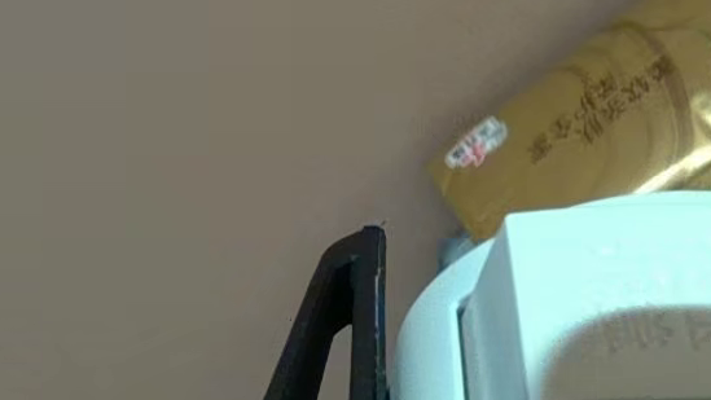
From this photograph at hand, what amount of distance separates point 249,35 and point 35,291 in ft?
0.45

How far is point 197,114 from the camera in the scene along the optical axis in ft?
1.08

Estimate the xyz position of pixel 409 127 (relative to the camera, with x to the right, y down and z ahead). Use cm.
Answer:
(2.4, -3.0, 37.0)

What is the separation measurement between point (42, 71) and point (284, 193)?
10.9 centimetres

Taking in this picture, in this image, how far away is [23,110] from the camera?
0.30 m

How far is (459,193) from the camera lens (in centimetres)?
32.5

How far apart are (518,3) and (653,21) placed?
0.06m

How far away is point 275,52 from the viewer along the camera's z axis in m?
0.33

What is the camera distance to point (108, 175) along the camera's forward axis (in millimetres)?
330

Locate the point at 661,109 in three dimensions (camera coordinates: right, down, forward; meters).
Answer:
(0.103, -0.030, 0.287)

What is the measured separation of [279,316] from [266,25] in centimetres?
14.5

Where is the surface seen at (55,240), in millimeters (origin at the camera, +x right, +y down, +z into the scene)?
(-118, 17, 337)

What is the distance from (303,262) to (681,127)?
17.9cm

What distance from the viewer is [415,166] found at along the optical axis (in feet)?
1.25

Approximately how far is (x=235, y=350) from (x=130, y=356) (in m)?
0.05

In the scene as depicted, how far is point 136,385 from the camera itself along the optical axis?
39.4 cm

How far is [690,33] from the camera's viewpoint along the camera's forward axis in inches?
11.81

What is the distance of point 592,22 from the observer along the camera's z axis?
0.37 m
